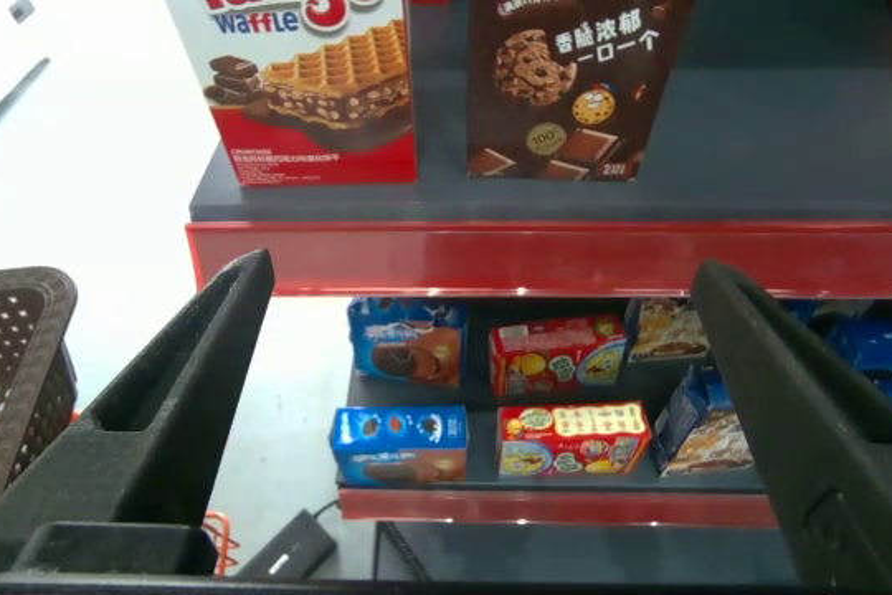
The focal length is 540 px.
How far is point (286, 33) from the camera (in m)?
0.238
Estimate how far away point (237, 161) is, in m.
0.295
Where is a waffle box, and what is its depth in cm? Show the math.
Pixel: (301, 60)
Endpoints: (202, 92), (410, 92)
Span in the image = 410 − 202 = 208 px
Real span ≈ 10.3 cm
Distance = focal length × real span / span in the image = 540 × 10.3 / 208 = 26.7 cm
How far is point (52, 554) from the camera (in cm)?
6.1
